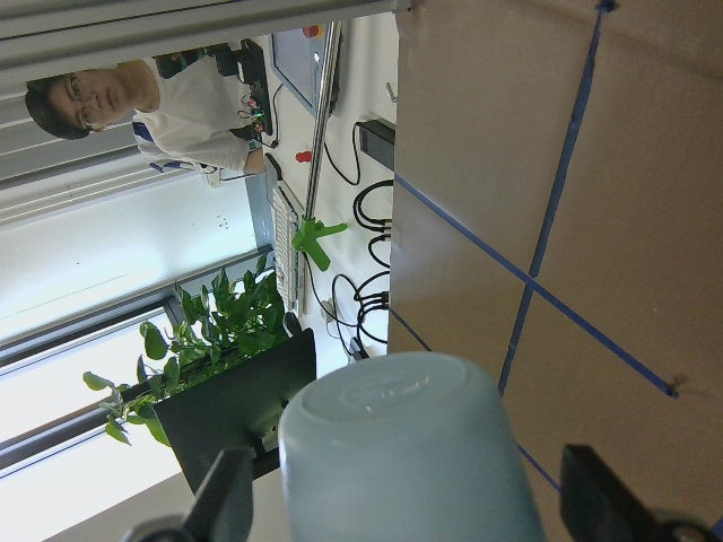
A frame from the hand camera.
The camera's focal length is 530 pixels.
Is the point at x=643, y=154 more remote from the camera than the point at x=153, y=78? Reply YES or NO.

NO

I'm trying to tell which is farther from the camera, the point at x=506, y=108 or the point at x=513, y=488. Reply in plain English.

The point at x=506, y=108 is deeper.

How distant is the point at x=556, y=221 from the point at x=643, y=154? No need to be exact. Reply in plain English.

Looks like 11 centimetres.

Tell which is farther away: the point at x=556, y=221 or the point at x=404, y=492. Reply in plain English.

The point at x=556, y=221.

